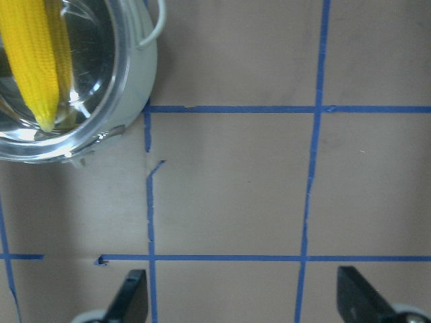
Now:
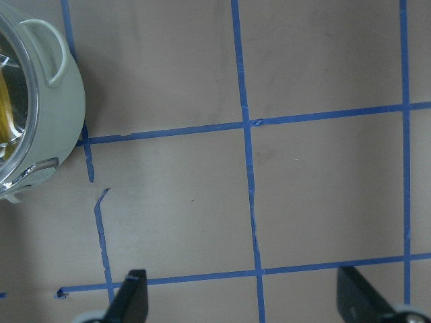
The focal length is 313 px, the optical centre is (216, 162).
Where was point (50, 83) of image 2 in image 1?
[140, 44]
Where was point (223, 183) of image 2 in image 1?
[283, 167]
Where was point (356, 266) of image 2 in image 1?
[399, 262]
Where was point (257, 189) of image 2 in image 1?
[317, 177]
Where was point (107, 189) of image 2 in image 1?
[162, 161]
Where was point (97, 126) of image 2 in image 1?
[161, 94]
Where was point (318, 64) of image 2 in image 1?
[403, 54]
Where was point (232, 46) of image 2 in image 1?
[317, 23]
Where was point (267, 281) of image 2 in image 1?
[309, 268]
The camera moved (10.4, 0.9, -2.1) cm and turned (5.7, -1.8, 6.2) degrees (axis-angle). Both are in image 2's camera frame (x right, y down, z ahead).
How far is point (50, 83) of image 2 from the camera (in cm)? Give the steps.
Match in image 1: (140, 44)
Lens distortion: small
Without the rotation = (140, 44) rotated by (-5.7, 1.8, -6.2) degrees = (142, 87)
Disparity in x = 142 − 50 = 92 px
Pixels from centre = 142 − 216 = -74 px
Depth = (focal length × move right − pixels from centre × move ahead) ÷ disparity = (313 × 10.4 − (-74) × (-2.1)) ÷ 92 = (3255.2 − 155.4) ÷ 92 = 3099.8 ÷ 92 = 33.7 cm
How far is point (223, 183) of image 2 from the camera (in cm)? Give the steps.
Match in image 1: (283, 167)
Lens distortion: small
Without the rotation = (283, 167) rotated by (-5.7, 1.8, -6.2) degrees = (296, 190)
Disparity in x = 296 − 223 = 73 px
Pixels from centre = 296 − 216 = 80 px
Depth = (focal length × move right − pixels from centre × move ahead) ÷ disparity = (313 × 10.4 − 80 × (-2.1)) ÷ 73 = (3255.2 − (-168)) ÷ 73 = 3423.2 ÷ 73 = 46.9 cm
